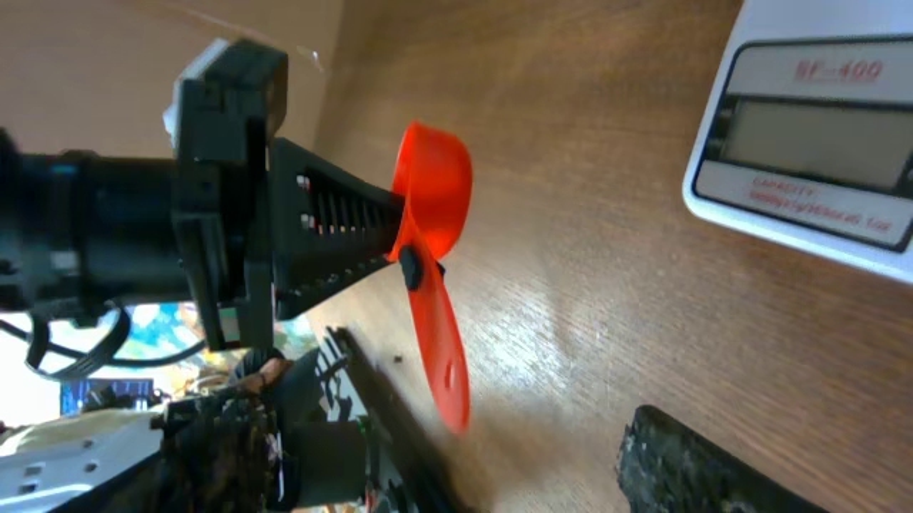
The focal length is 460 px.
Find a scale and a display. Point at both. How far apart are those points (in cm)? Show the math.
Scale: at (801, 173), depth ≈ 14.8 cm
Display: at (845, 144), depth ≈ 13.7 cm
Offset across the image ≈ 0.9 cm
Depth offset = 14.8 − 13.7 = 1.1 cm
Straight-line distance = √(offset across the image² + depth offset²) = √(0.9² + 1.1²) = 1.4 cm
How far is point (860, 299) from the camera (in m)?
0.14
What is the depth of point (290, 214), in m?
0.18
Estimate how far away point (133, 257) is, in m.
0.16
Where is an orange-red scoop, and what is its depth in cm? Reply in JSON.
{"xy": [432, 180], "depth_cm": 18.4}
